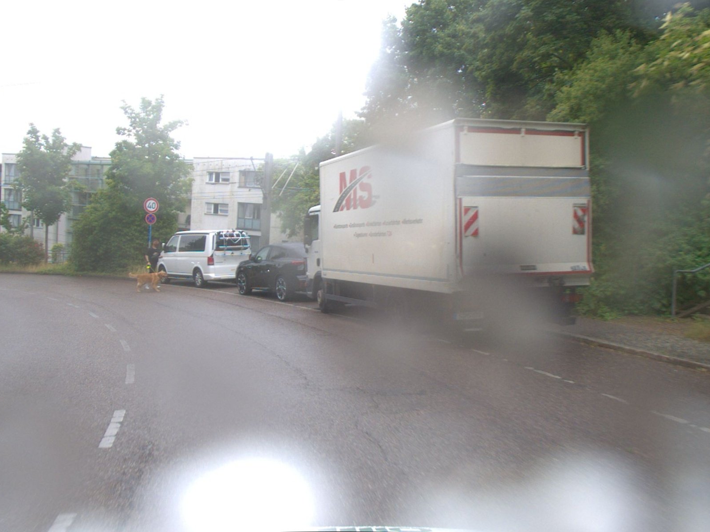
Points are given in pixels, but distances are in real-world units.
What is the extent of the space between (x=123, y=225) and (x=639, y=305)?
2266cm

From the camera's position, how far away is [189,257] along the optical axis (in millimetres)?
26018

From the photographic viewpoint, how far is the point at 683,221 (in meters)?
16.1

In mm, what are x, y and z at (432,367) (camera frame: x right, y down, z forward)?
(1027, 1279, 9529)

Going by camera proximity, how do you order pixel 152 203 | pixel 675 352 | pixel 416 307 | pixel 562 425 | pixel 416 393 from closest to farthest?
pixel 562 425
pixel 416 393
pixel 675 352
pixel 416 307
pixel 152 203

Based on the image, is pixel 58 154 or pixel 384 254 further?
pixel 58 154

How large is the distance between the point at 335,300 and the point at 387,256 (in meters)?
3.82

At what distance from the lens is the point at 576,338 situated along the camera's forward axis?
39.3 ft

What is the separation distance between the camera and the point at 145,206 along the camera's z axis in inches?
1159

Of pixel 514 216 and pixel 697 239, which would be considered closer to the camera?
pixel 514 216

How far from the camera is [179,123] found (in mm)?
30549

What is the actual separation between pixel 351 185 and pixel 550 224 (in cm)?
474

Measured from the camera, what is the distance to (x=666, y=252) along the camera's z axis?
14.6m

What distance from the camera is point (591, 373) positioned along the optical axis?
29.6 ft

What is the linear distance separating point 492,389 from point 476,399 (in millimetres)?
610

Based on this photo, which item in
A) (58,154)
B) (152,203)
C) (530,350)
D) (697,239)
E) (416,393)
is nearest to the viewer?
(416,393)

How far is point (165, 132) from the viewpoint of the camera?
101ft

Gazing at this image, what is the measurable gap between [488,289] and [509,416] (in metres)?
4.49

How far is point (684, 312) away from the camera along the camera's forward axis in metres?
14.2

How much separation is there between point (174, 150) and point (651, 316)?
21693 millimetres

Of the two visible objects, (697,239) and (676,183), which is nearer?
(697,239)

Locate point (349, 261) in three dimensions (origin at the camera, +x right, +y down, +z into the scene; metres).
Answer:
(-0.13, -0.09, 15.02)

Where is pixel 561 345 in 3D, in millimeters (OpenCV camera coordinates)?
(3224, 1187, 11308)
